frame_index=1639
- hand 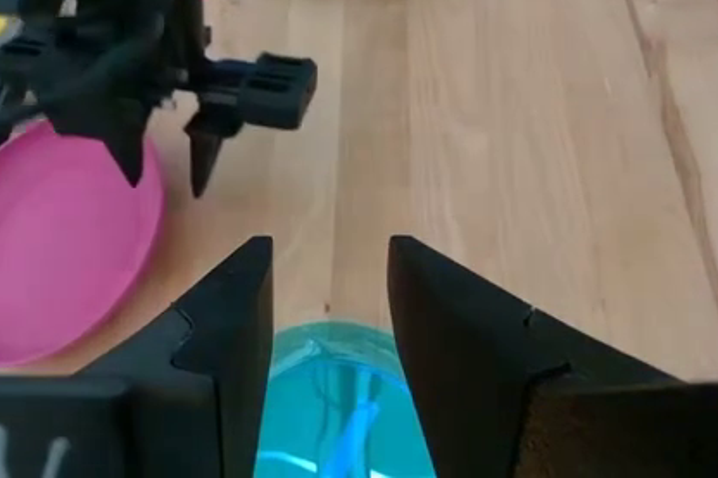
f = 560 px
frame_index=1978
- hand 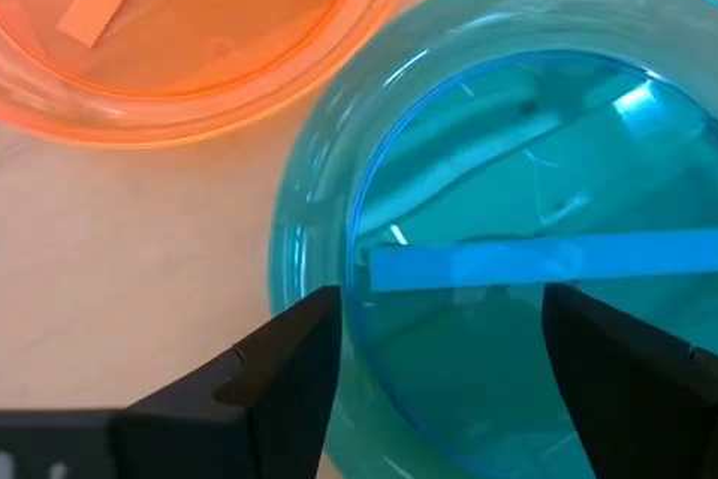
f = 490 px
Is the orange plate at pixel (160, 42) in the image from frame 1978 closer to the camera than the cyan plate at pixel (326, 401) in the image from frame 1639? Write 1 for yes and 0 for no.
1
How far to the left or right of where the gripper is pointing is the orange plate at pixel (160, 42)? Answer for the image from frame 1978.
77 mm left
